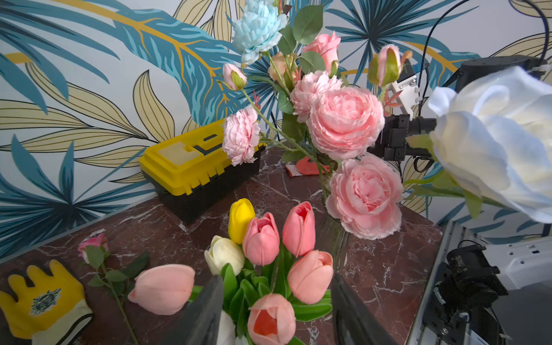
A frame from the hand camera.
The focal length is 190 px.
<question>If a text caption were centered exactly between the hot-pink rose located at 365,182 and the pink carnation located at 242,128, on which side of the caption would the hot-pink rose located at 365,182 be: left or right?
[1] right [2] left</question>
<answer>1</answer>
<question>To touch the pink carnation and then the hot-pink rose located at 365,182, should the gripper travel to the right or left?
[1] left [2] right</question>
<answer>2</answer>
<question>Suppose the picture is drawn on a screen starting at its bottom row. Which shows up first, the hot-pink rose located at 365,182 or the pink carnation?
[1] the hot-pink rose [2] the pink carnation</question>
<answer>1</answer>
